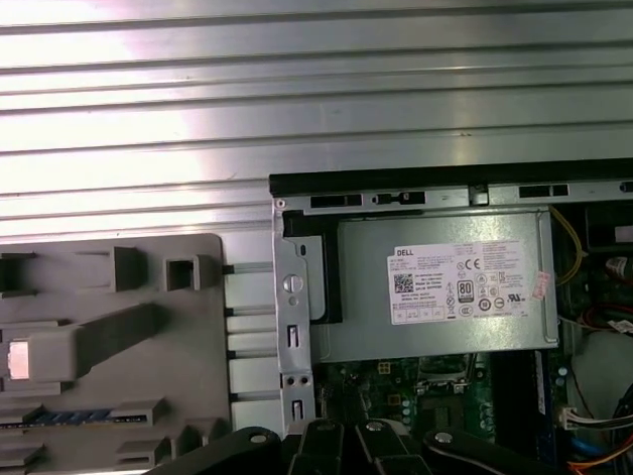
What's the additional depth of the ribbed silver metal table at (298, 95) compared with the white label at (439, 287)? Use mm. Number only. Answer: 166
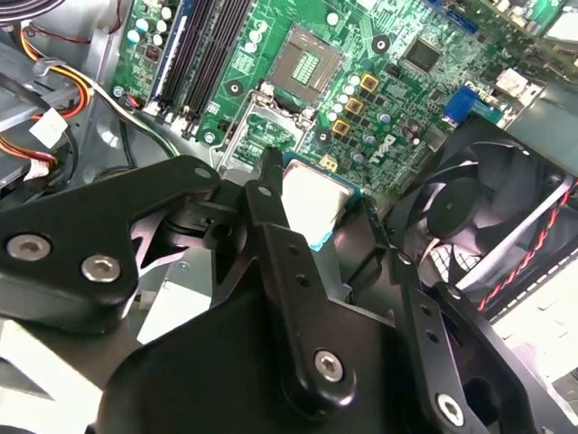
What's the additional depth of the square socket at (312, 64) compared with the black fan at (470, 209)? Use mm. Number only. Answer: 65
